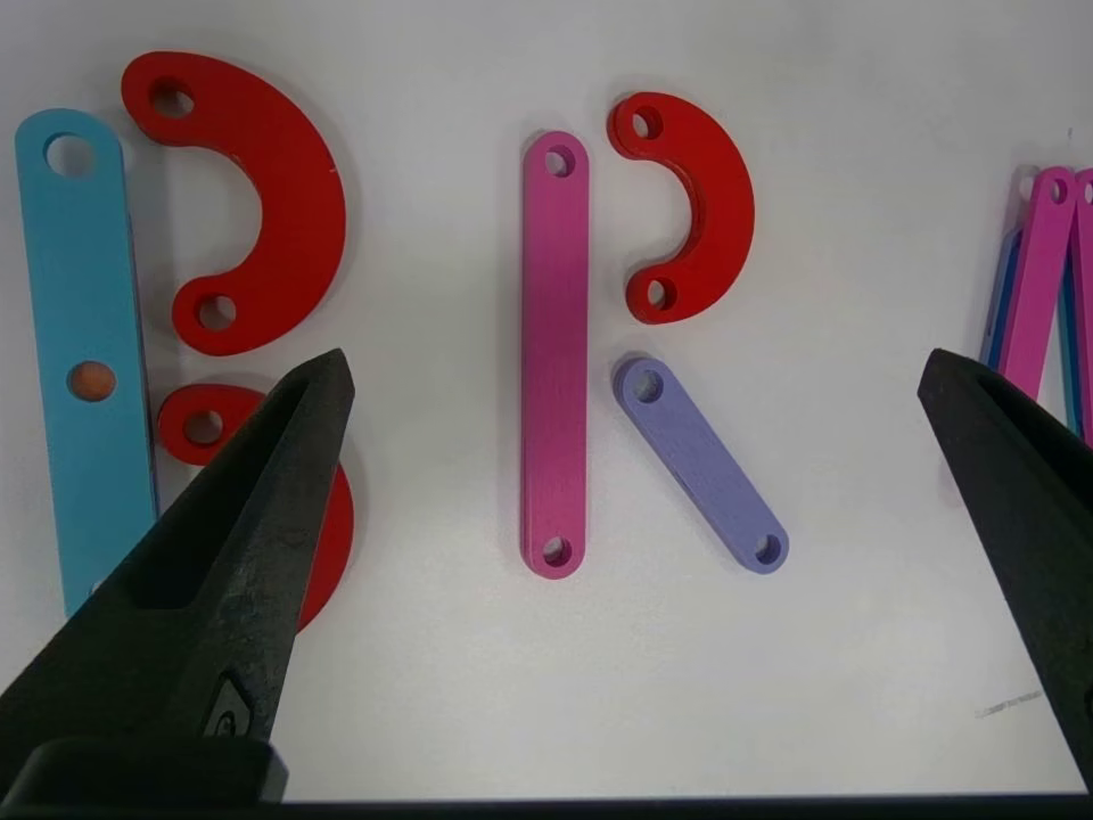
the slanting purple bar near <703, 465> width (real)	19 millimeters
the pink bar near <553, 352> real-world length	130 millimeters
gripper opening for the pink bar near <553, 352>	19 millimeters
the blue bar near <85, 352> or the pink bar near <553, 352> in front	The blue bar
